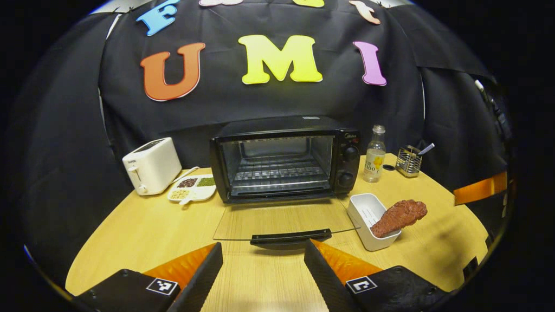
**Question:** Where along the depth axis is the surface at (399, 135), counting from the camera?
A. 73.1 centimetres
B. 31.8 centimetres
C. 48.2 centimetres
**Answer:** A. 73.1 centimetres

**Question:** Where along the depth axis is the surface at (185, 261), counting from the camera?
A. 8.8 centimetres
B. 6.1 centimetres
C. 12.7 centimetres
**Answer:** A. 8.8 centimetres

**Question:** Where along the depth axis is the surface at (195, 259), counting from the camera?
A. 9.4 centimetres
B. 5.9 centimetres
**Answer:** A. 9.4 centimetres

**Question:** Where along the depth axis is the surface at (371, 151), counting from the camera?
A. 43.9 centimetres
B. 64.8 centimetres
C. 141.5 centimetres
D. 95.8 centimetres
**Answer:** A. 43.9 centimetres

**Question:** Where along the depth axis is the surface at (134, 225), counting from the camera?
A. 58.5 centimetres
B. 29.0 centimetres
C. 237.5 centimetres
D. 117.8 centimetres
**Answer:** B. 29.0 centimetres

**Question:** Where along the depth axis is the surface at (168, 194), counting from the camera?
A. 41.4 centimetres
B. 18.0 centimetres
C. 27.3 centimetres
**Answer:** A. 41.4 centimetres

